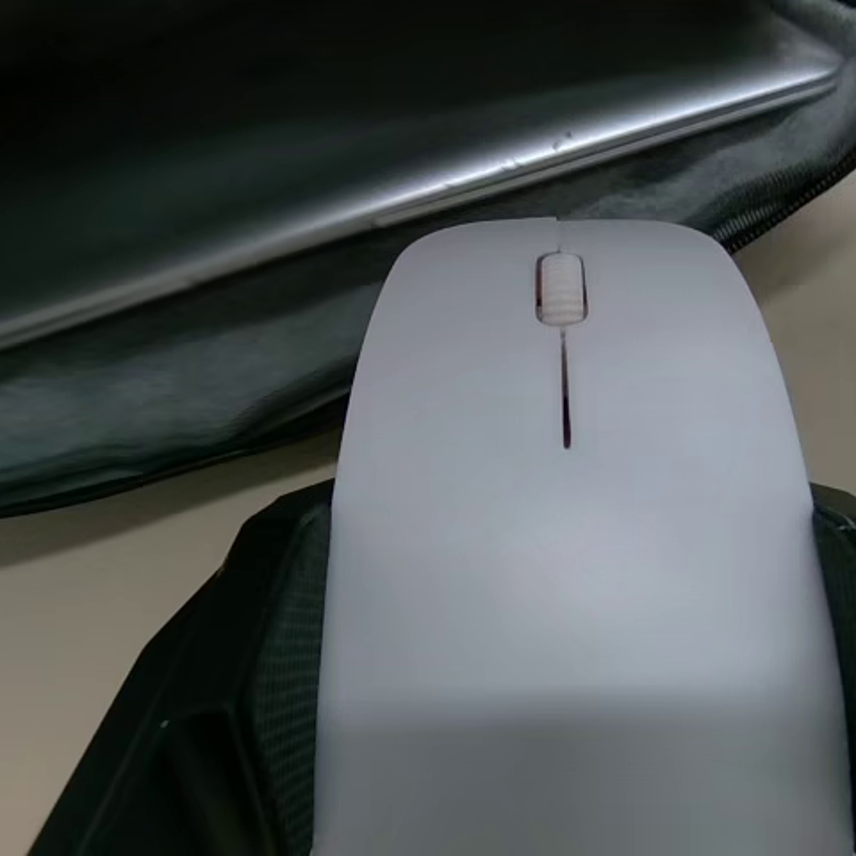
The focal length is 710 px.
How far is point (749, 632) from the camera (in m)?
0.071
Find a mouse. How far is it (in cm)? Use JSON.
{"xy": [582, 655], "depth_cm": 7.1}
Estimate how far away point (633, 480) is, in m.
0.080
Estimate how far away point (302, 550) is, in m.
0.075
